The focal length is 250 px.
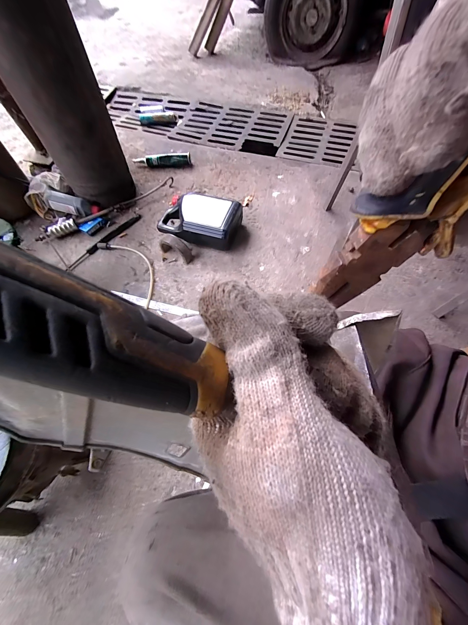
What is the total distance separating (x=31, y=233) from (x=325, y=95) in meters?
1.82

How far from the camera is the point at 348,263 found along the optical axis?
0.13 m

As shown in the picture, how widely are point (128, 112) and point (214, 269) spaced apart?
4.491 feet

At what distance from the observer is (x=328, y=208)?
101.7cm

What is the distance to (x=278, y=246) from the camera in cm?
96.6

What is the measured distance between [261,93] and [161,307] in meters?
1.57

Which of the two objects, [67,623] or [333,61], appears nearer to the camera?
[67,623]

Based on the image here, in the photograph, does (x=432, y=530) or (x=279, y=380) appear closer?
(x=279, y=380)

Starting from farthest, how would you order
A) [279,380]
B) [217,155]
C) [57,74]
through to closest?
[217,155], [57,74], [279,380]

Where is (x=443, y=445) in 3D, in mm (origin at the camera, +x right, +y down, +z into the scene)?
(236, 149, 278)

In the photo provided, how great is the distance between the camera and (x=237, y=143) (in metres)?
1.33

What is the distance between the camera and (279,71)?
165.5 cm

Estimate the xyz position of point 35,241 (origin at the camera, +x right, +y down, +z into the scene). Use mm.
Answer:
(-816, -294, 1018)

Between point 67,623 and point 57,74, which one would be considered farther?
point 57,74

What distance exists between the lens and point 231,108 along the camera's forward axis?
1501mm

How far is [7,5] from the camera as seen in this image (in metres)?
0.55

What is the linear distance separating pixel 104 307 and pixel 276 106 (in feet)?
6.20

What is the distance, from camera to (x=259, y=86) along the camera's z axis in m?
1.61

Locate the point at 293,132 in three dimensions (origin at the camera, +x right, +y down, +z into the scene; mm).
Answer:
(326, -986, 1351)

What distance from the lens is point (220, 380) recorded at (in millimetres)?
81

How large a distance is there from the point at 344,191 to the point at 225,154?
61.6 cm

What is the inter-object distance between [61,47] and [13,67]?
134 millimetres

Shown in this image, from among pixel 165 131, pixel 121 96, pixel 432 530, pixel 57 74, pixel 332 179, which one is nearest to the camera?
pixel 432 530
